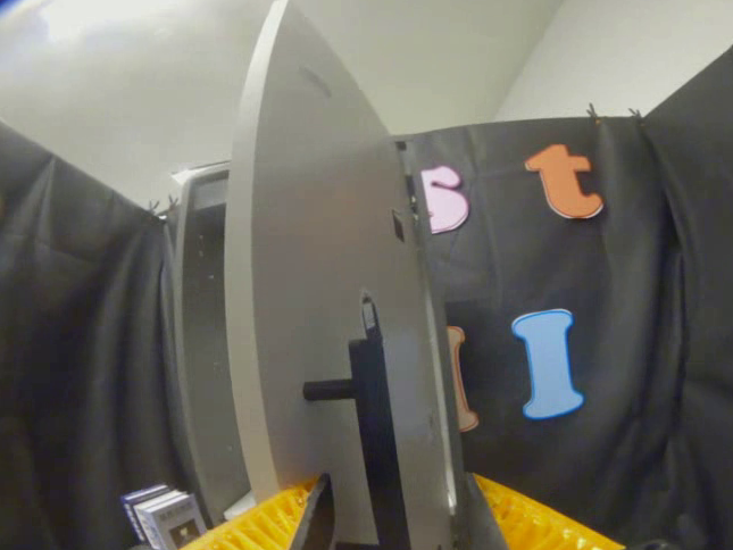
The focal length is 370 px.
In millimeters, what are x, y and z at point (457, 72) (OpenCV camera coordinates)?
(460, -1349, 1779)

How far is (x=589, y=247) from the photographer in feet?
2.735

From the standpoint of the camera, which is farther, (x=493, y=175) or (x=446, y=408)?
(x=493, y=175)

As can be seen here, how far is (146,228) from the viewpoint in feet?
3.816

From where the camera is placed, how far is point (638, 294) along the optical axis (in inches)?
29.30

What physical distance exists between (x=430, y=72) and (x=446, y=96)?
0.268 metres

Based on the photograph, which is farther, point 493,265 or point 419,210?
point 493,265

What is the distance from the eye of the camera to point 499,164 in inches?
38.27

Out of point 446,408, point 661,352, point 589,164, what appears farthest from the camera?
point 589,164

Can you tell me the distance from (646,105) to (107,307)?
1774 millimetres

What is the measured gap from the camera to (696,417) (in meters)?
0.587

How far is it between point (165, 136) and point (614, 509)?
8.847 ft

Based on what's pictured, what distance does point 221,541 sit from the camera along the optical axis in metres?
0.082

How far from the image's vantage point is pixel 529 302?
2.866 ft

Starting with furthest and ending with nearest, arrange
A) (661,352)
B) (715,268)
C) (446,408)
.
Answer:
(661,352) > (715,268) > (446,408)

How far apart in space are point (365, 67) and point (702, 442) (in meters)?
2.276

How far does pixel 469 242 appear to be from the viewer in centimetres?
96.3

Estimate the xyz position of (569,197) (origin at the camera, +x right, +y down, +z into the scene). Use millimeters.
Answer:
(525, -258, 868)

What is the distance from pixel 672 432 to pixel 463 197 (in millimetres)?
945

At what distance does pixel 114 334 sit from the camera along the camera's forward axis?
3.027 feet

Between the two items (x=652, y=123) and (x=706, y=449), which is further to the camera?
(x=652, y=123)

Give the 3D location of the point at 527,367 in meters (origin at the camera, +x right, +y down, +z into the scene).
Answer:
(0.406, 0.259, 0.847)

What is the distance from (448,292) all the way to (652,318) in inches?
21.58
